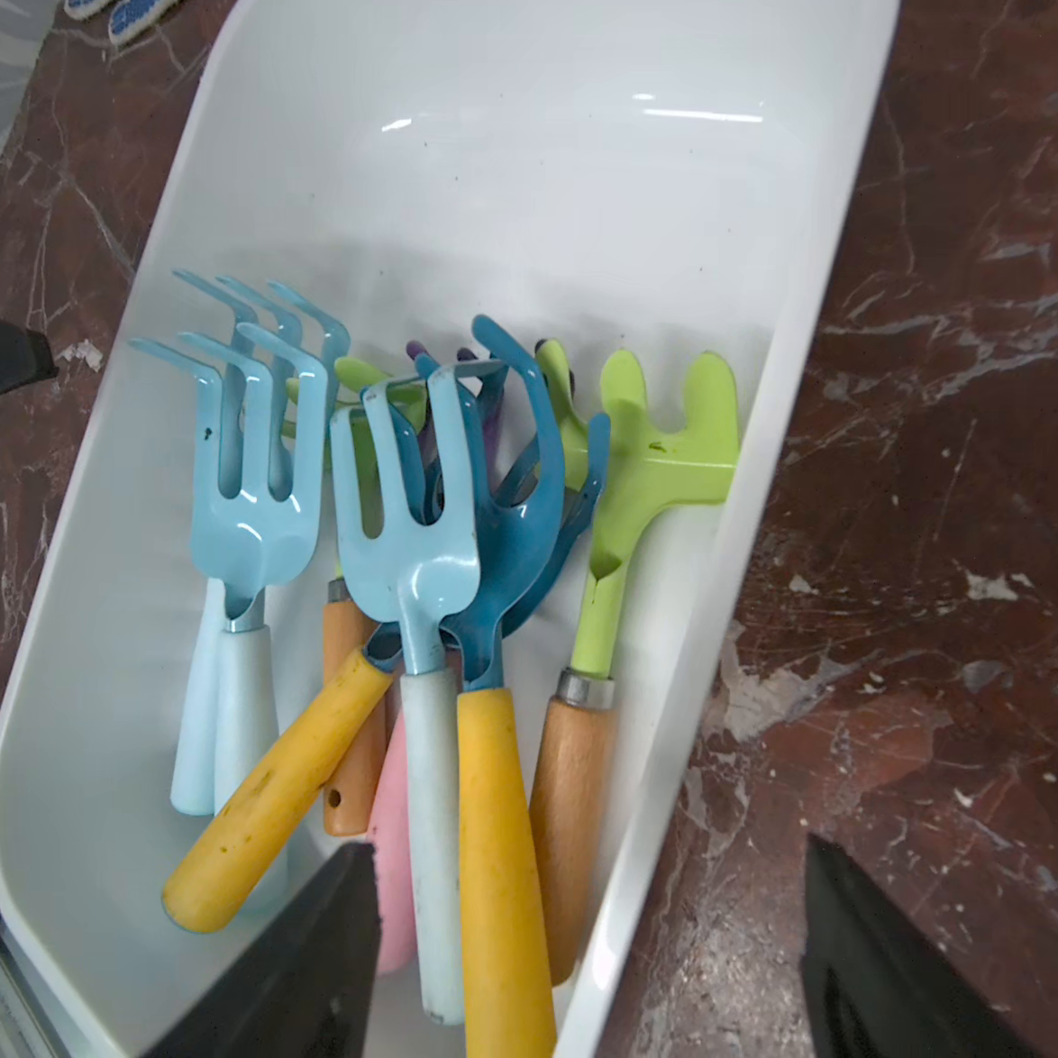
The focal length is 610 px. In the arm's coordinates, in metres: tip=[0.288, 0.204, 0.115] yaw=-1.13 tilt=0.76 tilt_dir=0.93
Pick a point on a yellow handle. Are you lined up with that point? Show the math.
Yellow handle: at (239, 845)
Where the gripper would land, going straight down: (726, 756)
Offset right in the picture ≈ -0.143 m
Offset up in the picture ≈ -0.027 m
Picture right, in the arm's axes = (cos(yaw), sin(yaw)) = (cos(-1.13), sin(-1.13)) = (0.427, -0.904)
Picture up, in the arm's axes = (-sin(yaw), cos(yaw)) = (0.904, 0.427)
Move = offset right × picture right + offset up × picture up = -0.143 × (0.427, -0.904) + (-0.027) × (0.904, 0.427) = (-0.085, 0.118) m
Target = tip + move = (0.288, 0.204) + (-0.085, 0.118) = (0.203, 0.322) m
Length of the move = √((-0.085)² + 0.118²) = 0.145 m
Lined up (within 0.02 m)? 0.145 ≥ 0.02, so no
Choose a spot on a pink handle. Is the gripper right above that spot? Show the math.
Pink handle: at (389, 819)
Where the gripper would land, going straight down: (726, 756)
Offset right in the picture ≈ -0.110 m
Offset up in the picture ≈ -0.024 m
Picture right, in the arm's axes = (cos(yaw), sin(yaw)) = (cos(-1.13), sin(-1.13)) = (0.427, -0.904)
Picture up, in the arm's axes = (-sin(yaw), cos(yaw)) = (0.904, 0.427)
Move = offset right × picture right + offset up × picture up = -0.110 × (0.427, -0.904) + (-0.024) × (0.904, 0.427) = (-0.069, 0.089) m
Target = tip + move = (0.288, 0.204) + (-0.069, 0.089) = (0.219, 0.293) m
Length of the move = √((-0.069)² + 0.089²) = 0.113 m
Lined up (within 0.02 m)? 0.113 ≥ 0.02, so no
